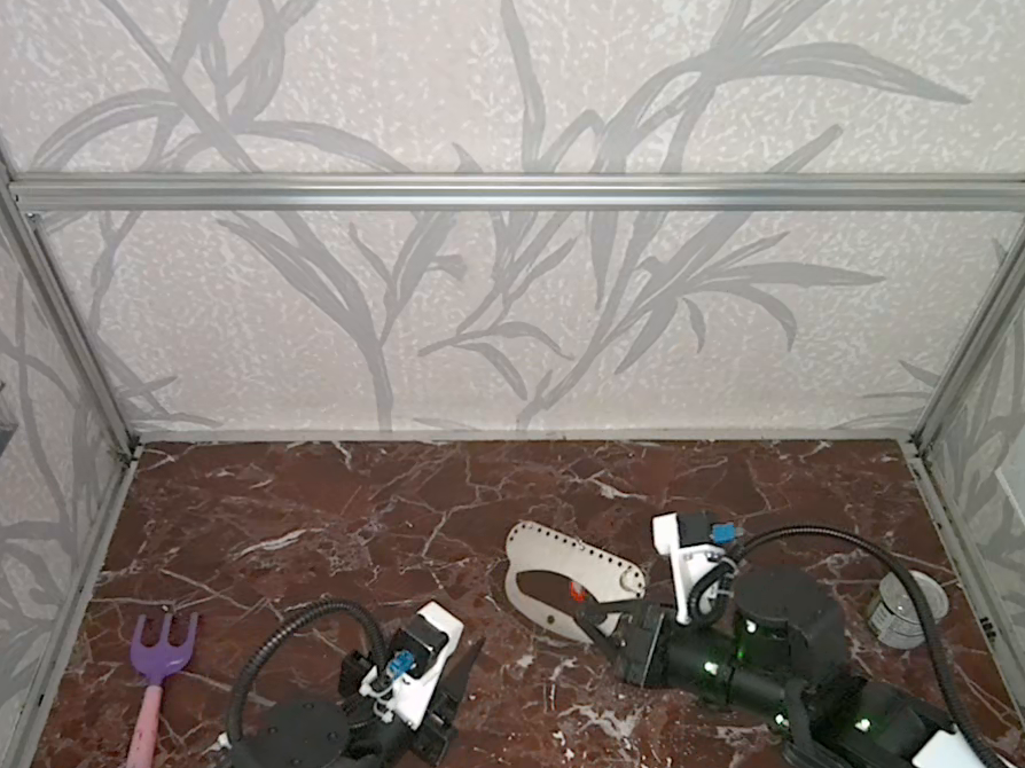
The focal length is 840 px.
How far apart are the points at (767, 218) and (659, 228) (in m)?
0.131
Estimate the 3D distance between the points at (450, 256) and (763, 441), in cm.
54.3
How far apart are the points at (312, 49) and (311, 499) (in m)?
0.552
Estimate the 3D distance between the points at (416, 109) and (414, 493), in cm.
48.7
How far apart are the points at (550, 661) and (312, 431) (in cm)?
52.9
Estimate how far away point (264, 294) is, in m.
1.095
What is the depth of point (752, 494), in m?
1.178
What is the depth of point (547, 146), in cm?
95.1
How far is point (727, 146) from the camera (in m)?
0.949
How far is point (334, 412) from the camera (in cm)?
125.2
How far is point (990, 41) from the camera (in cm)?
86.8
